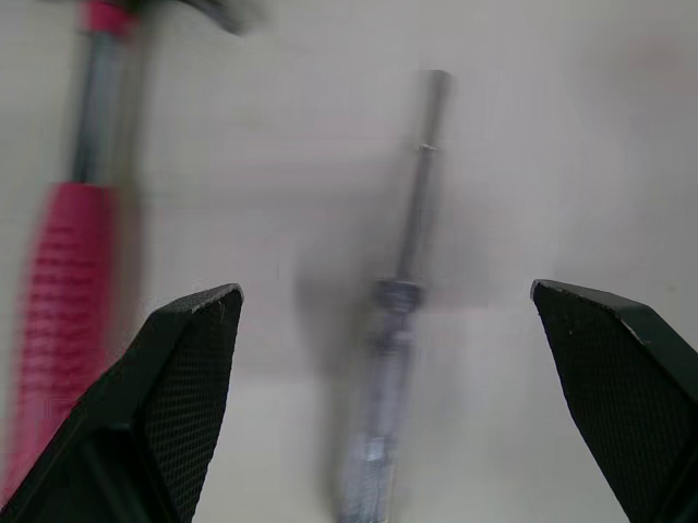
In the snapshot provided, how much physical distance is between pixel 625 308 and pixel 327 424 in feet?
0.258

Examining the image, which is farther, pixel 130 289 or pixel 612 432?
pixel 130 289

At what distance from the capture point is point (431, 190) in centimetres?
11.9

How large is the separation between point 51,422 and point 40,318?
0.027 meters

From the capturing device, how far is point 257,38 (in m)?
0.125

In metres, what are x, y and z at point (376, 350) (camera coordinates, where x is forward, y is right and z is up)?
(0.117, 0.007, -0.024)

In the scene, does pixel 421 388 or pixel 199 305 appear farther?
pixel 421 388

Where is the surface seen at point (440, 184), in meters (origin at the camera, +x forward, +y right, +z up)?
(0.119, 0.025, 0.021)

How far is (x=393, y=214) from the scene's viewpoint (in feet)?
0.393

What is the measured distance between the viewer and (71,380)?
0.113 m

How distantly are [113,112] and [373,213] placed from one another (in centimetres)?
8.2

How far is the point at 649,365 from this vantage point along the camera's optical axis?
6.3 centimetres

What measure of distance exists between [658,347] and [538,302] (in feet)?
0.113

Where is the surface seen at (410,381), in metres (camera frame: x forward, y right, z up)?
(0.116, 0.017, -0.033)

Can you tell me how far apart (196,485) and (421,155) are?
0.095 metres

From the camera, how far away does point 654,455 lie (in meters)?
0.062

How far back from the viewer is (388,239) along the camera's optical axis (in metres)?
0.119

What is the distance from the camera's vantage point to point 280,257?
12.2cm

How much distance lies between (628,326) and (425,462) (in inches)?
2.65

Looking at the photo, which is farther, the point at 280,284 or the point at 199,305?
the point at 280,284

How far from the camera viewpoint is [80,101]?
126 mm
